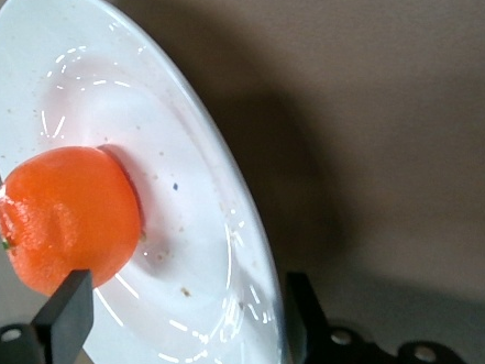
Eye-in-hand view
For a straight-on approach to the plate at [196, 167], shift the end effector 0cm right and 4cm up.
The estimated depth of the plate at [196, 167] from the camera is 18cm.
